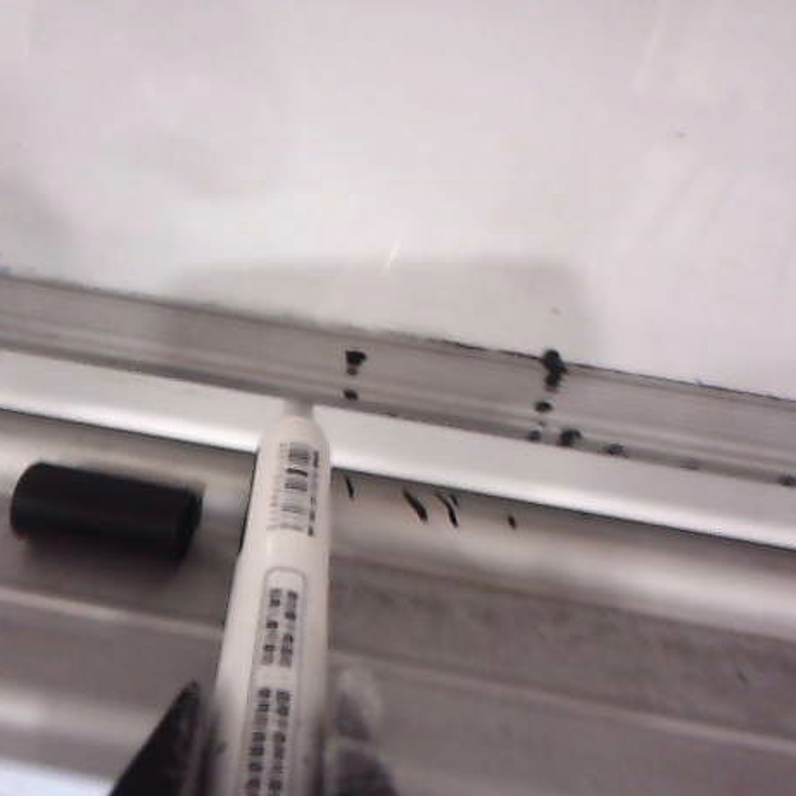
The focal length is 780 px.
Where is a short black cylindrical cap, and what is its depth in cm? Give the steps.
Location: (145, 517)
Edge pixels: (12, 495), (196, 525)
Apparent span = √((196 − 12)² + (525 − 495)²) = 186 px
True span ≈ 3.4 cm
Distance = focal length × true span ÷ apparent span = 780 × 3.4 ÷ 186 = 14.3 cm
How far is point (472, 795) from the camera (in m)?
0.116
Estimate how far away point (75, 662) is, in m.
0.128
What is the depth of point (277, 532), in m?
0.116
